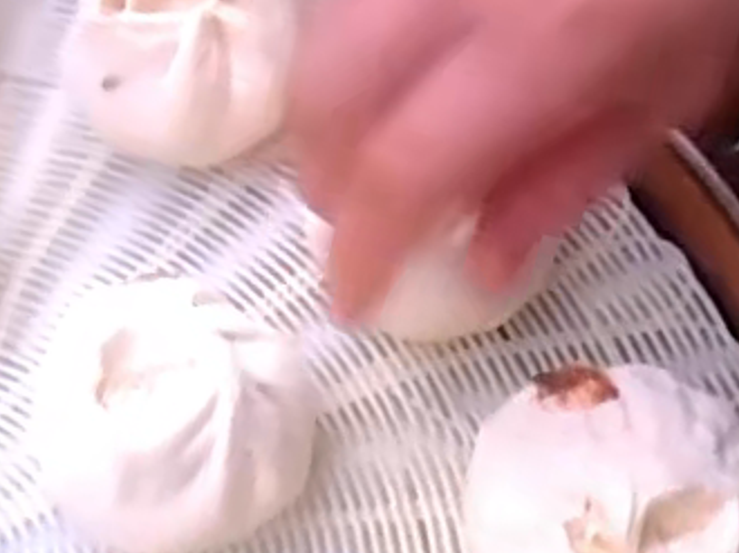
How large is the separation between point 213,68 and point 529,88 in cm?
13.7

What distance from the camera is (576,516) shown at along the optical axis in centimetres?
28.3

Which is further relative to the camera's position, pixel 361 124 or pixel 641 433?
pixel 641 433

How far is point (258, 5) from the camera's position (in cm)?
34.8

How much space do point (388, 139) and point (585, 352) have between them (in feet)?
0.451

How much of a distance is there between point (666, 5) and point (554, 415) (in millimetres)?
106

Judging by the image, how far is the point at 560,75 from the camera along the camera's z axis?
0.226 metres

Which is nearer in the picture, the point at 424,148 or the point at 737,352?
the point at 424,148

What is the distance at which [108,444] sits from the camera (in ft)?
0.923

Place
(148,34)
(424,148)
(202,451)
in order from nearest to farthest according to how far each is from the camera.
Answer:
(424,148) → (202,451) → (148,34)

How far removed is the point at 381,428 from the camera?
334 millimetres

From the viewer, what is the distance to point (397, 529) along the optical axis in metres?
0.322

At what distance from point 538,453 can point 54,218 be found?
15.6 cm

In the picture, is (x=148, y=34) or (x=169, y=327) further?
(x=148, y=34)

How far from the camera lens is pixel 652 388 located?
0.974ft

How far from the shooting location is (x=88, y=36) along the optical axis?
340mm

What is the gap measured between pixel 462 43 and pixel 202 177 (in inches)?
6.04

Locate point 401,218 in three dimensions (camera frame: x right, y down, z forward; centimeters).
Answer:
(0.6, -1.1, 24.2)

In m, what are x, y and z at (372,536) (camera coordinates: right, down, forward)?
(0.001, 0.066, 0.321)

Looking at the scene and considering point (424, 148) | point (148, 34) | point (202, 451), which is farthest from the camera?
point (148, 34)

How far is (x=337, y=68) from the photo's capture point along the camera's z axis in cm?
23.9

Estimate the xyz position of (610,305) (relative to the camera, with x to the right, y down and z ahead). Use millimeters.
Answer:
(66, 8, 357)
